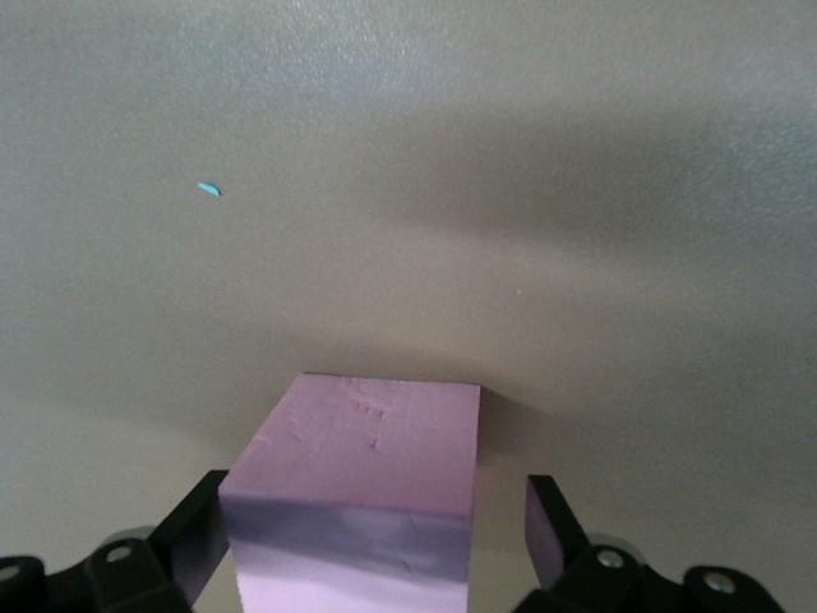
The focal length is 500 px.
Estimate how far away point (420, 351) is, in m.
0.162
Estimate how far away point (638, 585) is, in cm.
9.7
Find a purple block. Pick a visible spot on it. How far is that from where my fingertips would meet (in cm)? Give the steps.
Where the fingertips would meet: at (381, 499), depth ≈ 16.4 cm
Purple block: at (347, 497), depth ≈ 11.7 cm
Ahead = object depth − fingertip depth = 11.7 − 16.4 = -4.7 cm
Right of the fingertips ≈ -0.5 cm
Down from the fingertips ≈ -1.8 cm
Distance = √(ahead² + right² + down²) = √((-4.7)² + (-0.5)² + (-1.8)²) = 5.1 cm
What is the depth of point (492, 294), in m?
0.151
